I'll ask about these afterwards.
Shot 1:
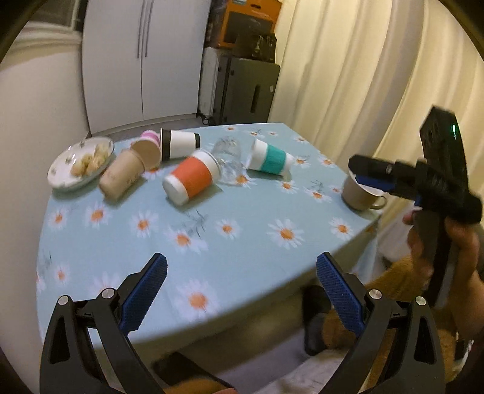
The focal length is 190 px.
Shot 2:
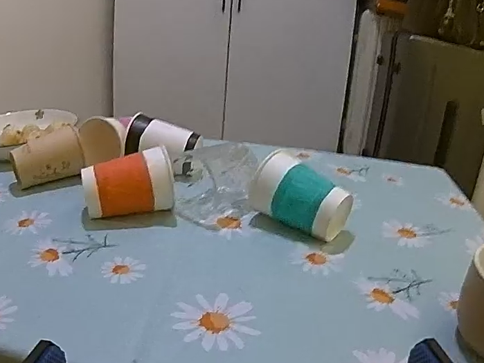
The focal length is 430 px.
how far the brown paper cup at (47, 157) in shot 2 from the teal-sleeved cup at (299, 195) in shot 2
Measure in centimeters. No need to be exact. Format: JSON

{"value_cm": 30}

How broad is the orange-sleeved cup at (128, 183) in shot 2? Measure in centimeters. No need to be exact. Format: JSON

{"value_cm": 6}

